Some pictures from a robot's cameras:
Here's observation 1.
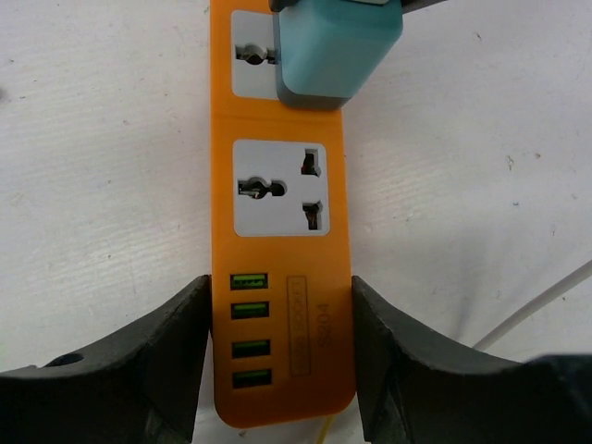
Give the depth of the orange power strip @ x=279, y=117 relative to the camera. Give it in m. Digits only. 0.127
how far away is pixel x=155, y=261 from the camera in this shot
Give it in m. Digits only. 0.151
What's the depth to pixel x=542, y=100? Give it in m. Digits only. 0.176
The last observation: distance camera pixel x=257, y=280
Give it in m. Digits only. 0.120
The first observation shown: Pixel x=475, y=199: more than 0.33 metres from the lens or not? No
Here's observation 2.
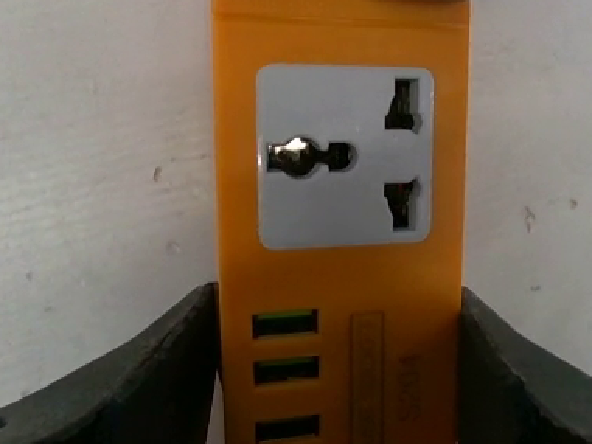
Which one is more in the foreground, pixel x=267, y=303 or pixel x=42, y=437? pixel x=42, y=437
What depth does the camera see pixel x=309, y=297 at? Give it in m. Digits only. 0.116
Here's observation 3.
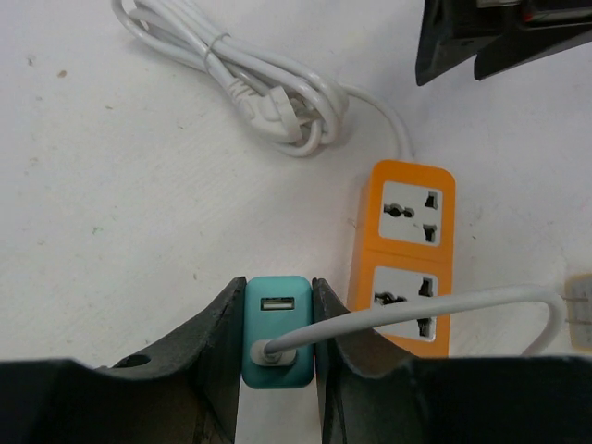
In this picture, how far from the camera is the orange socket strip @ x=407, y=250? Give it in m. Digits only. 0.191
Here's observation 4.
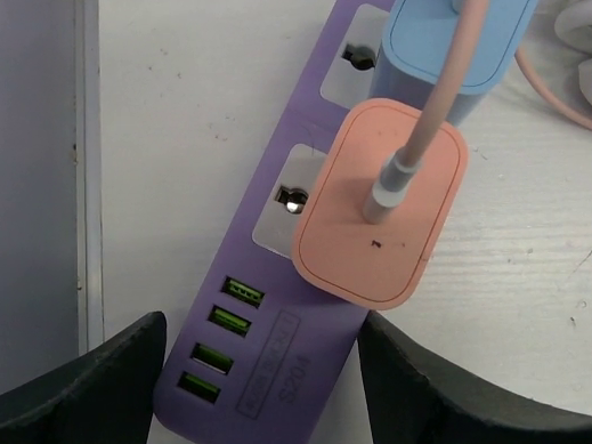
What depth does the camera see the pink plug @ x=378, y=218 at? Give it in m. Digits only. 0.089
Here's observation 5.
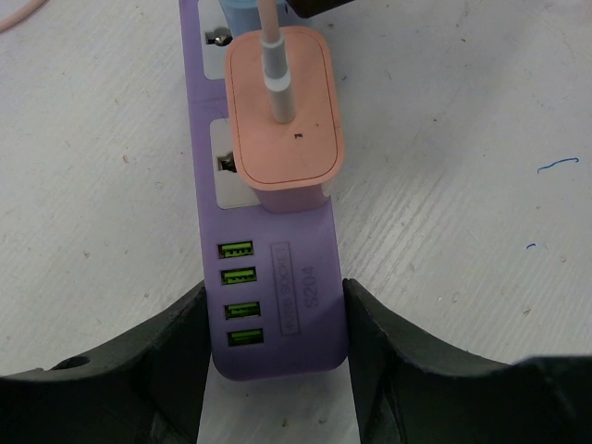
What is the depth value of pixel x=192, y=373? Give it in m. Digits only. 0.106
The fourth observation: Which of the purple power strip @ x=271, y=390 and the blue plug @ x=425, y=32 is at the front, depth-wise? blue plug
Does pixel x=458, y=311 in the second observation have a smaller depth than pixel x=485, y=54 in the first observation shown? Yes
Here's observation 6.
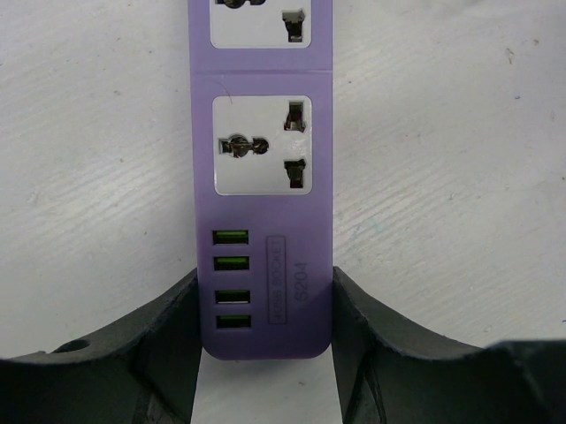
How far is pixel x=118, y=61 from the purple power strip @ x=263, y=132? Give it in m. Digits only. 0.071
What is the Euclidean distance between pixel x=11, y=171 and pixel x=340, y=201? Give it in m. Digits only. 0.135
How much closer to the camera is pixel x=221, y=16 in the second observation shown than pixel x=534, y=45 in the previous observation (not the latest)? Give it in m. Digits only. 0.081
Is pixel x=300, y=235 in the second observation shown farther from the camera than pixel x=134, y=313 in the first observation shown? No
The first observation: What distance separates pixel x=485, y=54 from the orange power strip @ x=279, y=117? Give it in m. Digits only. 0.121
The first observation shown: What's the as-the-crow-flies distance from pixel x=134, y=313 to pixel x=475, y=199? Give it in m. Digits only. 0.159
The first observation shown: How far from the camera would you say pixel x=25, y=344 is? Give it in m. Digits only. 0.143
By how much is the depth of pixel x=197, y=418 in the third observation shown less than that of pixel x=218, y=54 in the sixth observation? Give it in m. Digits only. 0.045
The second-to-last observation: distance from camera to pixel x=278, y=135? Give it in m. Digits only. 0.088
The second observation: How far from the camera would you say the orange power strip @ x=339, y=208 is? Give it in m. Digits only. 0.113
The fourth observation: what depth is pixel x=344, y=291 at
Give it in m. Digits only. 0.090
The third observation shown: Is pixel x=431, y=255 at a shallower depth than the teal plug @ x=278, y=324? No
